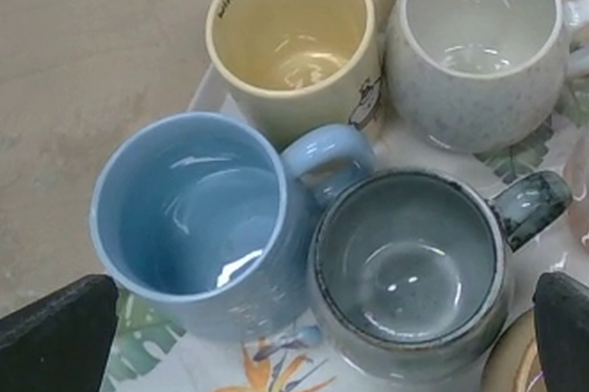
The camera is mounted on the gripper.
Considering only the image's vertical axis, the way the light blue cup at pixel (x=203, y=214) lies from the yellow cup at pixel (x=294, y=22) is down.
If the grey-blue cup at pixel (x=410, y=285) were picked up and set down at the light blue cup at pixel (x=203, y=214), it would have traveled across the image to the left.
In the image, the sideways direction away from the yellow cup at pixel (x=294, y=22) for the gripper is right.
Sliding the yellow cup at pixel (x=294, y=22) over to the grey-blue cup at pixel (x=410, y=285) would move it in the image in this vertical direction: down.
